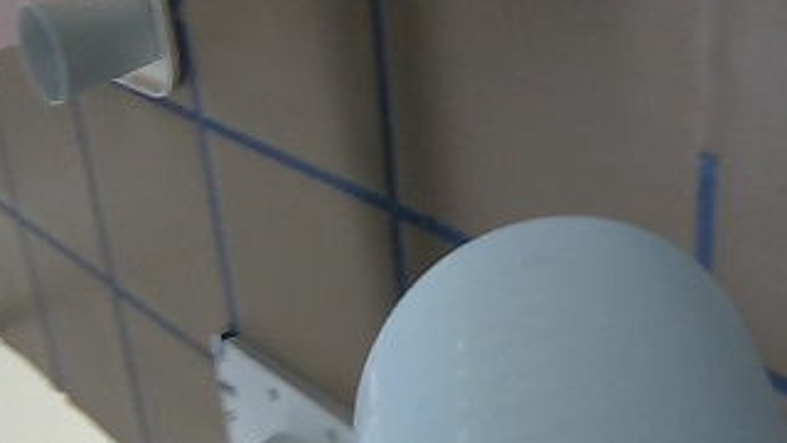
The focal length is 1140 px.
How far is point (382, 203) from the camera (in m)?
0.738
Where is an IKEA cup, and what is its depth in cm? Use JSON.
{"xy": [82, 43], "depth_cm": 82.5}
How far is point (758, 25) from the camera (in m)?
0.475
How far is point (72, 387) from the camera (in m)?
1.420
